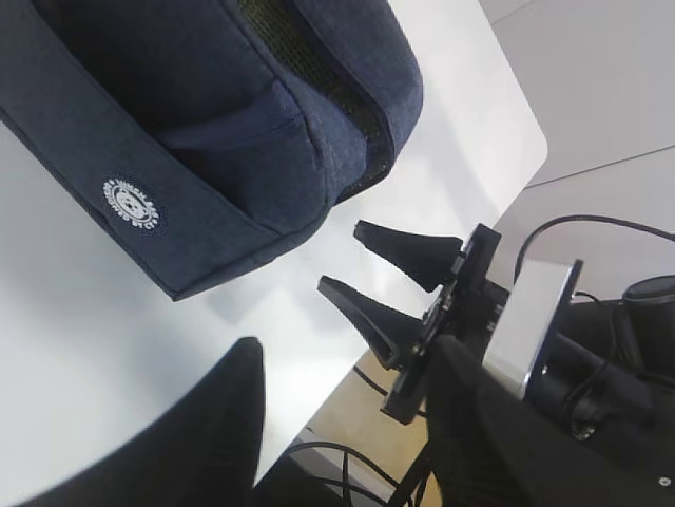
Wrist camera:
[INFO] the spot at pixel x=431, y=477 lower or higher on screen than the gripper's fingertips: lower
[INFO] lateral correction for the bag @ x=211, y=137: 2.4 inches left
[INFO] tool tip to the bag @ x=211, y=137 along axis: 5.4 inches
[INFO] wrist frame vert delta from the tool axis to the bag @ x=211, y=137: 1.3 inches up
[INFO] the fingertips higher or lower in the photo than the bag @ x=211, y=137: lower
